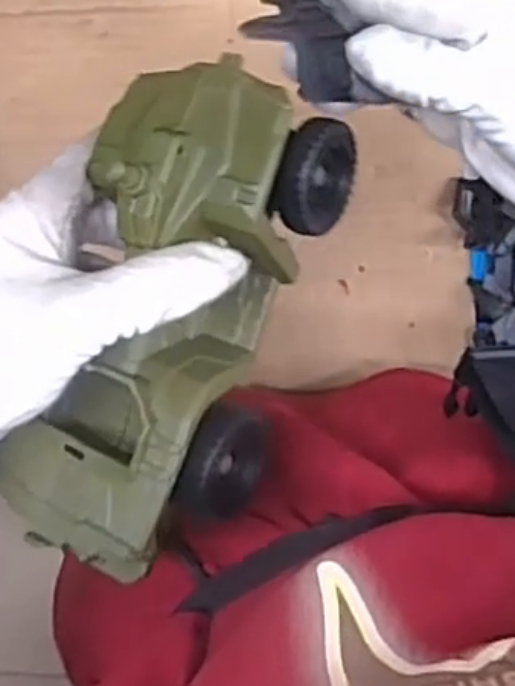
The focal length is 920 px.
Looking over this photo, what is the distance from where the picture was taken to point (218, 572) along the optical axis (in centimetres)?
39.0

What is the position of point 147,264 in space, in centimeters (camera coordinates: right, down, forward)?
(-3.8, -2.7, 31.2)

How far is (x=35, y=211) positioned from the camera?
331 mm

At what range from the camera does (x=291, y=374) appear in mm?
538

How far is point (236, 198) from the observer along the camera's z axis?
0.309 m

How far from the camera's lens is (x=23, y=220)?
32.8cm

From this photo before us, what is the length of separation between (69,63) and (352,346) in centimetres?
23.2

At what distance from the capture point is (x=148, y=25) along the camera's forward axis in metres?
0.515

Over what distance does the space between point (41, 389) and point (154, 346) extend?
0.044m

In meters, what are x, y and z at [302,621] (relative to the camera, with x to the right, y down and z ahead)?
(0.013, 0.078, 0.278)

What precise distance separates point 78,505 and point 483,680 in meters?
0.144

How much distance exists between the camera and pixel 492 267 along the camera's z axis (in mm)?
535

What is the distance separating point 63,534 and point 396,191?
298 mm

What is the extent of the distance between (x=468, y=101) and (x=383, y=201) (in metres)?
0.202

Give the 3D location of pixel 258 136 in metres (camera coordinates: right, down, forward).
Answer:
(0.000, -0.072, 0.310)

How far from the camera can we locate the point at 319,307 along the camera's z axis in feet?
1.751

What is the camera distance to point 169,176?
1.030 feet

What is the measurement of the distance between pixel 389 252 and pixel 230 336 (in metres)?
0.209
